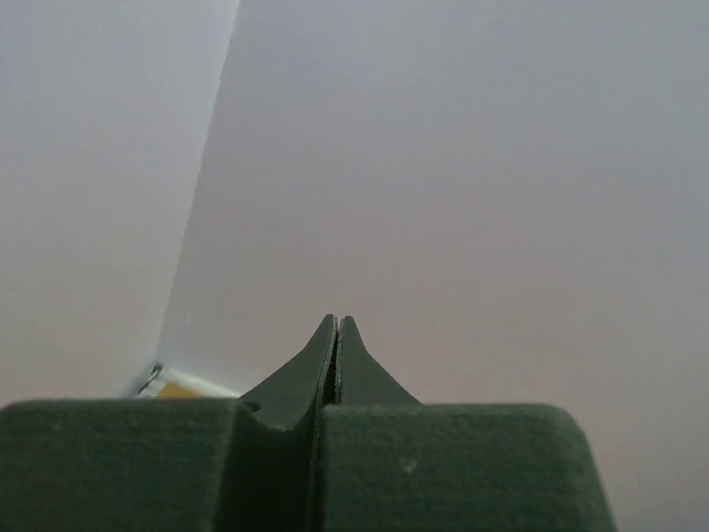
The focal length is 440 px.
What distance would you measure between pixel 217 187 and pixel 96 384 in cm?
33.4

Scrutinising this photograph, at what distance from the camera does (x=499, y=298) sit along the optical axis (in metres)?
0.672

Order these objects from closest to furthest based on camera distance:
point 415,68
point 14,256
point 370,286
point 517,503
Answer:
point 517,503
point 14,256
point 415,68
point 370,286

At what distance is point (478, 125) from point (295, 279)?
362mm

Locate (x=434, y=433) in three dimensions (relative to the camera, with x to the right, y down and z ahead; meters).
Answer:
(0.006, 0.012, 0.032)

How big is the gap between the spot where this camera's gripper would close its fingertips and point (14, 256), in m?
0.376

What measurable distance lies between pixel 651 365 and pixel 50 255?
0.821 metres

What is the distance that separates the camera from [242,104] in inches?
24.44

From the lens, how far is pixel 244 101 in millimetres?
619

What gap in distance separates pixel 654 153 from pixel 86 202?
2.242 ft

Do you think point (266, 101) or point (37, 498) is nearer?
point (37, 498)

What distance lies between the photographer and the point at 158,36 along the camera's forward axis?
17.80 inches

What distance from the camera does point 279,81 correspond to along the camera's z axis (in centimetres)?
60.1

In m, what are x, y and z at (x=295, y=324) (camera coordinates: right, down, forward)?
(-0.107, 0.091, 0.745)

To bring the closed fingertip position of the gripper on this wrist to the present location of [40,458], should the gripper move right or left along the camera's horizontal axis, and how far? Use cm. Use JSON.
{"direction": "left", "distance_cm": 1.6}

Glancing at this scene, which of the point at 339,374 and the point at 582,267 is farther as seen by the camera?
the point at 582,267

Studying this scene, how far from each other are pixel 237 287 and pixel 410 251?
29.8cm

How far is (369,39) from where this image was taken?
56.5 centimetres

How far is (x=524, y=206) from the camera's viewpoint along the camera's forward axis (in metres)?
0.613

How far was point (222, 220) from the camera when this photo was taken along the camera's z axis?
69.4cm

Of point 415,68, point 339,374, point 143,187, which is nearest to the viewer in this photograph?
point 339,374

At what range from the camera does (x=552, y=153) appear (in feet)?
1.908

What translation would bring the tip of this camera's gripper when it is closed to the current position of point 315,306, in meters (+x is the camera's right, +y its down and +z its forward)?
(-0.064, 0.040, 0.577)

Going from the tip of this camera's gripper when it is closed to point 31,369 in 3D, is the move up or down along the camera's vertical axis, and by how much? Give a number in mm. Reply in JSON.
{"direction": "down", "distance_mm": 87}

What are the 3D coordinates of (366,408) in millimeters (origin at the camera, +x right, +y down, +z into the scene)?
(1, 11, 33)

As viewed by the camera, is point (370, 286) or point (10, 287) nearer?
point (10, 287)

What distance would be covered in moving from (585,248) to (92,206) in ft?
2.077
